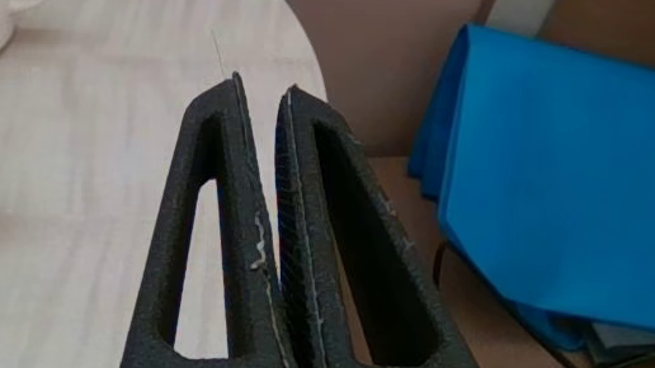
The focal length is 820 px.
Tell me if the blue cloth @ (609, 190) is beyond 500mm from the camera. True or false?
True.
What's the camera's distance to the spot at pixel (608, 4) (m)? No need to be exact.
0.78m.
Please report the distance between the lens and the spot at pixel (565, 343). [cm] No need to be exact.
72cm.
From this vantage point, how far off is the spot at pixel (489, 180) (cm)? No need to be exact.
72cm.
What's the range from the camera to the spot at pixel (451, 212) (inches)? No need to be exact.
28in.
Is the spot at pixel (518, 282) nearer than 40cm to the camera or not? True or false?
False.
